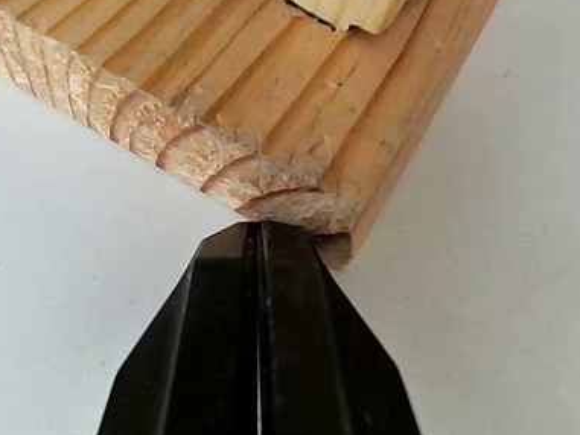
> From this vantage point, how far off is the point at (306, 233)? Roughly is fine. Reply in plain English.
90 millimeters from the camera.
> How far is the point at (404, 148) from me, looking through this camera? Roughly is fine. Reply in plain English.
The depth is 90 millimeters.
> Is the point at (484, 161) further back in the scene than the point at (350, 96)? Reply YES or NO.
YES
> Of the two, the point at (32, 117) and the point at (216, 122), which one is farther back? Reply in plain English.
The point at (32, 117) lies farther out.
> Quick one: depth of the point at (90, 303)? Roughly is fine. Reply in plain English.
96 millimeters or so.
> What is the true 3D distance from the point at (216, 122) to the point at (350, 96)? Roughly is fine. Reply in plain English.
Just about 27 millimeters.
